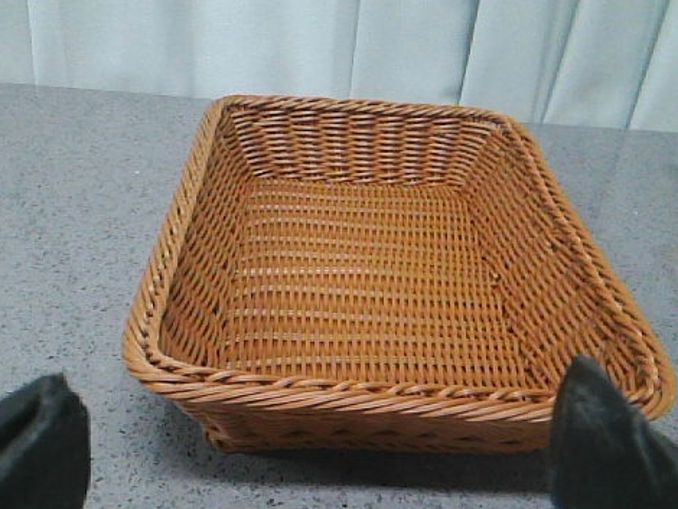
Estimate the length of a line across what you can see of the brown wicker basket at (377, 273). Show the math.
Actual size ~ 24.0 cm
Opposite edges: (146, 272), (615, 275)
Size in the image = sqrt((615 - 146)**2 + (275 - 272)**2) = 469 px
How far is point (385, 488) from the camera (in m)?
0.326
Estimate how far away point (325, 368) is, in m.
0.378
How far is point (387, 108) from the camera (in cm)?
55.2
